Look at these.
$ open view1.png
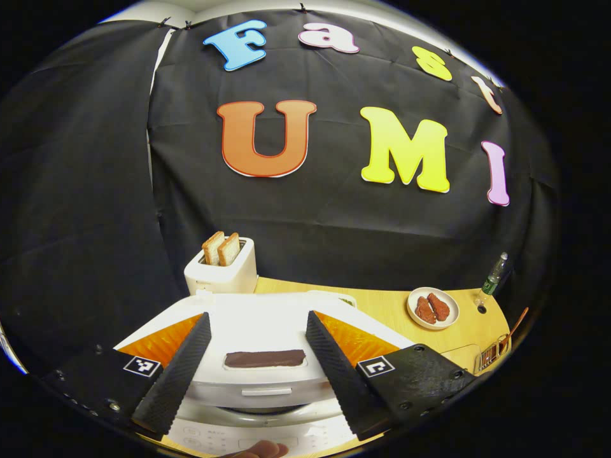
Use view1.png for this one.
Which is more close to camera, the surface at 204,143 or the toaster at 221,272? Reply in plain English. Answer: I'd say the toaster at 221,272.
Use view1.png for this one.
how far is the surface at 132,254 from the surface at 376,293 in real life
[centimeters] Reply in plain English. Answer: They're about 84.3 centimetres apart.
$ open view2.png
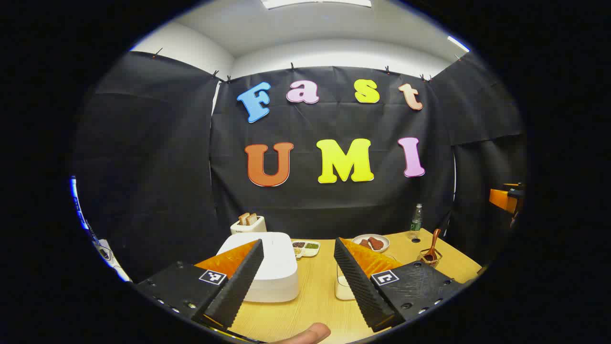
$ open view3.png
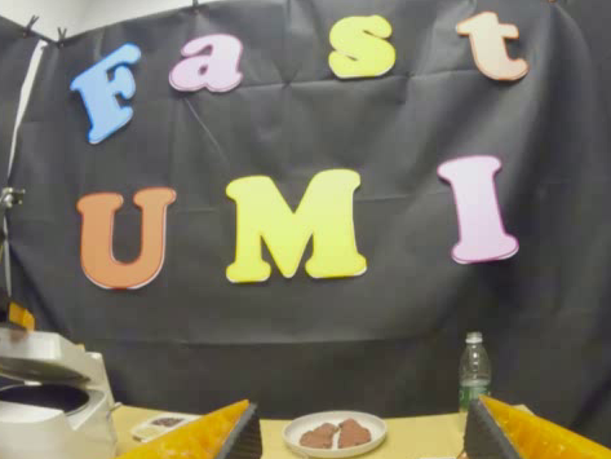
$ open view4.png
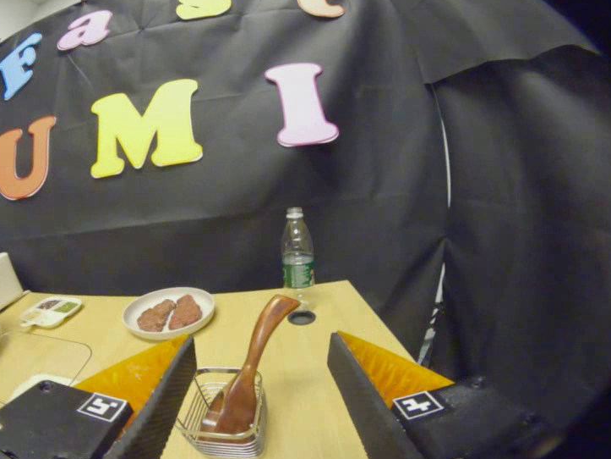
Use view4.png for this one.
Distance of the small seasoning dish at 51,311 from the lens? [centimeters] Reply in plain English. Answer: 41.5 centimetres or so.
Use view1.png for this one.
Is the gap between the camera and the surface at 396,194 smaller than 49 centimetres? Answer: no
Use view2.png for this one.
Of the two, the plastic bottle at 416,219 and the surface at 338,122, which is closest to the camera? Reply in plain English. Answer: The plastic bottle at 416,219 is in front.
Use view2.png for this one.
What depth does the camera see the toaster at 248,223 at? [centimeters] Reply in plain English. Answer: Close to 64.9 centimetres.
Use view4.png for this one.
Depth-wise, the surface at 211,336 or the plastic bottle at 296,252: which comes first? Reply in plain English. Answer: The surface at 211,336 sits closer.
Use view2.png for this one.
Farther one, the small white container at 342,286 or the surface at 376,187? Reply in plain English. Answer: the surface at 376,187
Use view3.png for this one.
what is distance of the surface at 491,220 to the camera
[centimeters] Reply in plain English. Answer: 96.4 centimetres from the camera.
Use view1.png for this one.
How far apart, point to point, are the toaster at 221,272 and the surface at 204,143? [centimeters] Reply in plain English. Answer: They're about 49.2 centimetres apart.
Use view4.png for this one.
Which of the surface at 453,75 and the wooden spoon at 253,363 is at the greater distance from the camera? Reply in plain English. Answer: The farther one is the surface at 453,75.
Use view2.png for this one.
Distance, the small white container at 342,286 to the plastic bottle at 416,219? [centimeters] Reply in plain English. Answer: About 56.6 centimetres, straight-line.
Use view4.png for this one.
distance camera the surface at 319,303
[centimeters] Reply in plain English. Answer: Maybe 56.8 centimetres.
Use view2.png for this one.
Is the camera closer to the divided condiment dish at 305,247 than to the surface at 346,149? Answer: yes
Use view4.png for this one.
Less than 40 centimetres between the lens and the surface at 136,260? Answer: no
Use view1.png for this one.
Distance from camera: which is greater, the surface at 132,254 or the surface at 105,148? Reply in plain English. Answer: The surface at 132,254 lies farther out.
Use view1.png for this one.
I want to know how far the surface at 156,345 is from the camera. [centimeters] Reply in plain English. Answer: I'd estimate 7.6 centimetres.
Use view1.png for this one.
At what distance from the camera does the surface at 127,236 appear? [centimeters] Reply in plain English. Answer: Roughly 48.6 centimetres from the viewpoint.
